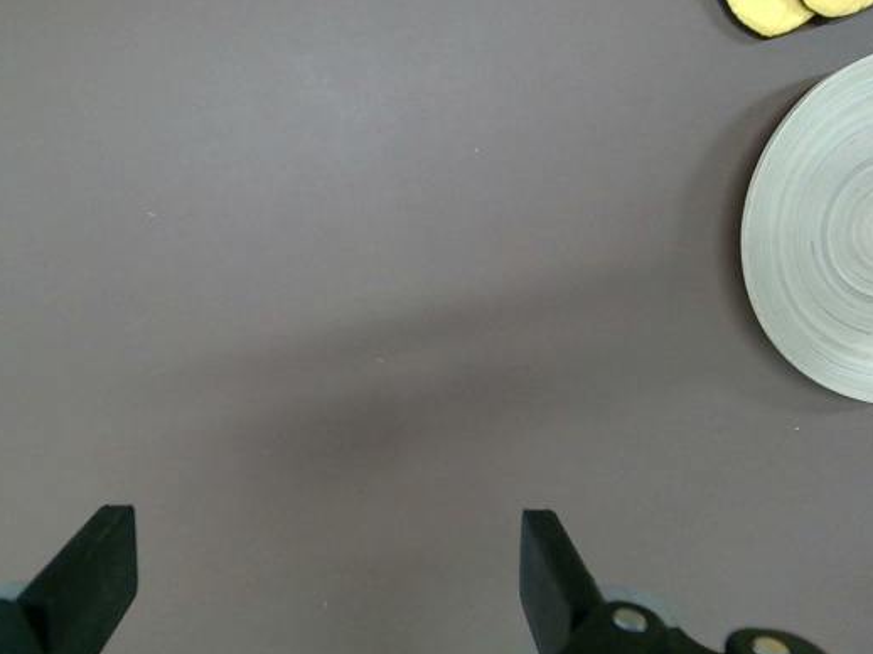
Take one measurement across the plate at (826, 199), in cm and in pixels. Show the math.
Physical size ~ 25.8 cm
Edge pixels: (824, 81), (824, 385)
Apparent size = 385 - 81 = 304 px
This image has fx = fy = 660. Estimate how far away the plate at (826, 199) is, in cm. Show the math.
Depth = focal length * physical size / apparent size = 660 * 25.8 / 304 = 56.0 cm
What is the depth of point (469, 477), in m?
0.585
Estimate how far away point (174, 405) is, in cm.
57.2
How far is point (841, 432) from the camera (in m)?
0.585
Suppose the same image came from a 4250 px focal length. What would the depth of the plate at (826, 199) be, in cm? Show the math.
Depth = focal length * physical size / apparent size = 4250 * 25.8 / 304 = 360.7 cm
